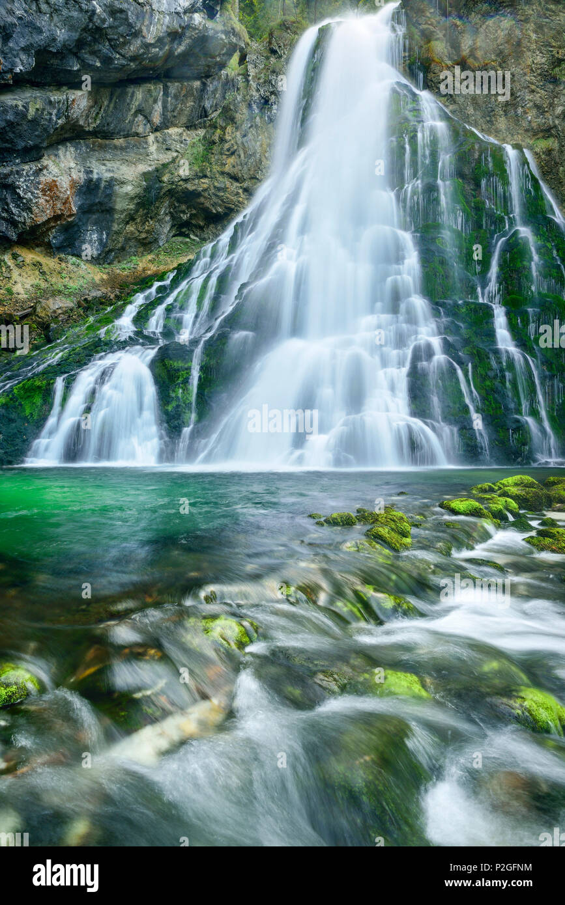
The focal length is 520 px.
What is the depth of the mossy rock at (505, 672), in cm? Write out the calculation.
Endpoints: (480, 668), (529, 680)
True size ~ 38.5 cm
Size in the image = sqrt((529 - 480)**2 + (680 - 668)**2) = 50 px
Depth = focal length * true size / size in the image = 520 * 38.5 / 50 = 400.4 cm
